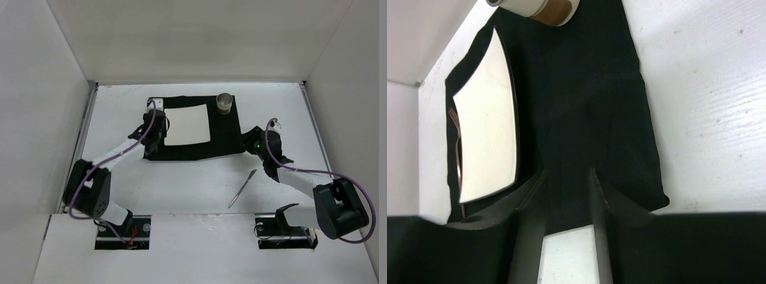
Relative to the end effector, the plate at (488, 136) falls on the left.
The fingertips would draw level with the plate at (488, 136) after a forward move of 15.0 cm.
